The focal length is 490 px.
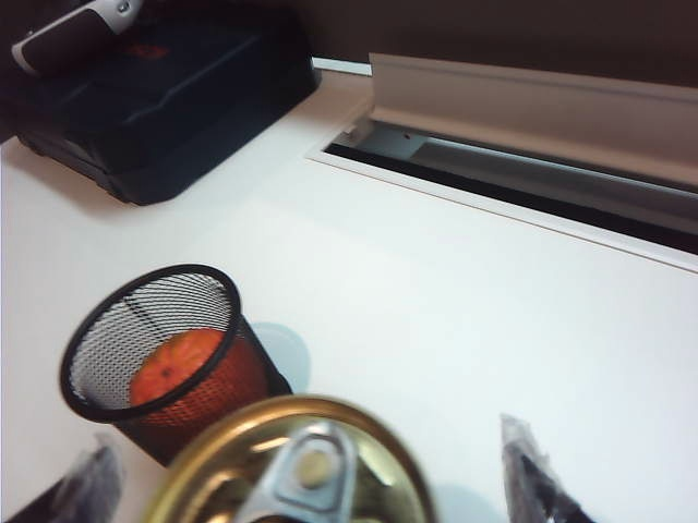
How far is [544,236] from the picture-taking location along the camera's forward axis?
35.1cm

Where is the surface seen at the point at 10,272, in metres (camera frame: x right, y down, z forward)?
(-0.340, 0.013, 0.490)

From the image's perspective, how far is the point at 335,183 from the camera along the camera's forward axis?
0.459 meters

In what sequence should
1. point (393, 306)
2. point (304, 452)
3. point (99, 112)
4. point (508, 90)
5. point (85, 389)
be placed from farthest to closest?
point (99, 112) → point (508, 90) → point (393, 306) → point (85, 389) → point (304, 452)

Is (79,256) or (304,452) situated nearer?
(304,452)

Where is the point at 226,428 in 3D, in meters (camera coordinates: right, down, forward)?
(-0.025, 0.032, 0.095)

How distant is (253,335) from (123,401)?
7.5 centimetres

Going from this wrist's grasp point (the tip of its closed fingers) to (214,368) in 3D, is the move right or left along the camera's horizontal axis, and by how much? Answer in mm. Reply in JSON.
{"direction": "left", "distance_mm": 54}

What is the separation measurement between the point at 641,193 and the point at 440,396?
8.39 inches

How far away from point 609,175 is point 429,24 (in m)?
0.222

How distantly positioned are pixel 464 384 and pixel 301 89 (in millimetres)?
422

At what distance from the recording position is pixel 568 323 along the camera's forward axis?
299 millimetres

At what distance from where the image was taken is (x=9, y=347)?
41.3 cm

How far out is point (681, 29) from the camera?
13.59 inches

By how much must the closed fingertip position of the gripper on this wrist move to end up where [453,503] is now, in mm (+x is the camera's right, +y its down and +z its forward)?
(57, 83, 150)

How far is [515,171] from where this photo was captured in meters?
0.408

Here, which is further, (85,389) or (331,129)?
(331,129)

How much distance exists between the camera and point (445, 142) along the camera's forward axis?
1.523 feet

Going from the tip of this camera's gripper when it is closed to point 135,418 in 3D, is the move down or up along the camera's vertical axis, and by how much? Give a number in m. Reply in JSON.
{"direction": "down", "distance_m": 0.031}

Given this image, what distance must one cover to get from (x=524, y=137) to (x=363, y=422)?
1.304 feet

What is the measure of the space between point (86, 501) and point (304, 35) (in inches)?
22.33

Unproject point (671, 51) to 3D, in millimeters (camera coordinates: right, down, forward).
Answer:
(229, -151, 360)

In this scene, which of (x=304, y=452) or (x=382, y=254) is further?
(x=382, y=254)

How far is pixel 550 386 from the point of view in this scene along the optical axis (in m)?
0.275

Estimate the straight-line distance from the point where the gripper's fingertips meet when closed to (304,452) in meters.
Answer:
0.005

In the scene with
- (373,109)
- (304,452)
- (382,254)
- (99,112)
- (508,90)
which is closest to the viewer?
(304,452)

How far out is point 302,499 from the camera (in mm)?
86
